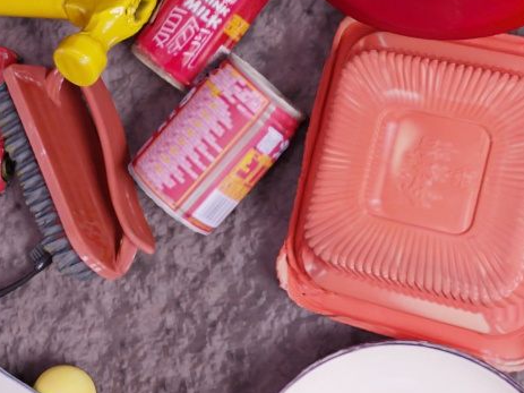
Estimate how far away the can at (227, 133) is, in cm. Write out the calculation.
Edges: (272, 83), (163, 210)
Real size: about 10.0 cm
Size in pixels = sqrt((272 - 163)^2 + (210 - 83)^2) = 167 px
Focal length: about 1040 px
Distance from the camera = focal length * real size / size in pixels = 1040 * 10.0 / 167 = 62.3 cm
